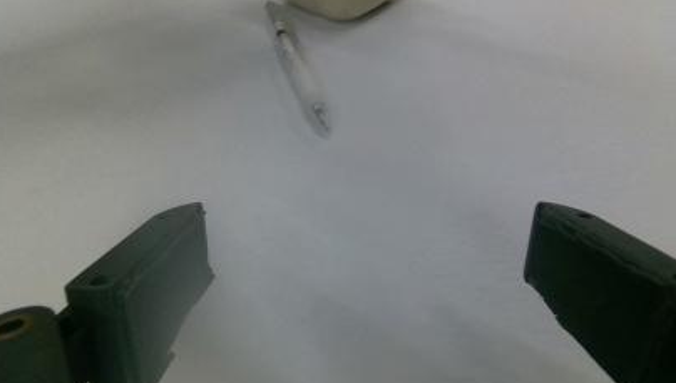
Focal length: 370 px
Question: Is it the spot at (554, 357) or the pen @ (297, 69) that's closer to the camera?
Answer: the spot at (554, 357)

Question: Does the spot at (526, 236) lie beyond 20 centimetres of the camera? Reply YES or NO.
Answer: NO

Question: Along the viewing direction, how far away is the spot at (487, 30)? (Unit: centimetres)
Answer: about 24.5 centimetres

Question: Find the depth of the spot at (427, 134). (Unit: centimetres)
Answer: about 18.2 centimetres

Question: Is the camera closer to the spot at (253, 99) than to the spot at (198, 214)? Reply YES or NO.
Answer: NO

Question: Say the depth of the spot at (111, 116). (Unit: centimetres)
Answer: about 20.1 centimetres

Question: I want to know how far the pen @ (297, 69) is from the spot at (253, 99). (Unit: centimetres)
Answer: about 3.0 centimetres

